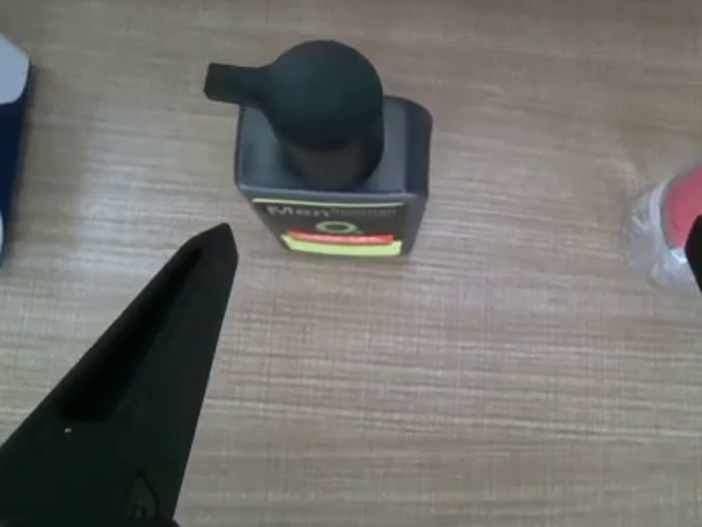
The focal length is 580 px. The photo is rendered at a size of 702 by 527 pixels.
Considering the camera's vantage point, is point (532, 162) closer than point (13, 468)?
No

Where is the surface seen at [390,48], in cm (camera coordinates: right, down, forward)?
(2.1, -11.3, 30.0)

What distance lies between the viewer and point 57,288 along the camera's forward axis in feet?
0.923

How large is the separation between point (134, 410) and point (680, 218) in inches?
8.81

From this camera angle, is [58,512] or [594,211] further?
[594,211]

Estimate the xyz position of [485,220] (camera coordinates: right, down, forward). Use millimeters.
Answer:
(68, -22, 283)

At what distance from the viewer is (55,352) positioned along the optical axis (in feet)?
0.906

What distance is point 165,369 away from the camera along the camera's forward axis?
0.285 ft

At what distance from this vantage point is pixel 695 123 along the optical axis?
290 mm

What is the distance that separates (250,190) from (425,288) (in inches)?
4.85

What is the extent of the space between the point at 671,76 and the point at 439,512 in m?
0.256

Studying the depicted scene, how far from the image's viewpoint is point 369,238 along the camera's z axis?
232mm

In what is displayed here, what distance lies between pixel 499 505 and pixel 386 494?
52 mm

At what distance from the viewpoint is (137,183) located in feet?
0.951

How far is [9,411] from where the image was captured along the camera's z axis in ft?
0.892

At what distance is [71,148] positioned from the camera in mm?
293

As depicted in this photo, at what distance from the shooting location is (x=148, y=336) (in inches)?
3.56

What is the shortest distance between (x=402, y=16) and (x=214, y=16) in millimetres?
97

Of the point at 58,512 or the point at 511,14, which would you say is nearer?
the point at 58,512

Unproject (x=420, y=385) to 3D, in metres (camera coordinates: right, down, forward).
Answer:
(0.033, 0.058, 0.269)

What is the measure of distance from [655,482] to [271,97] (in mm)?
245
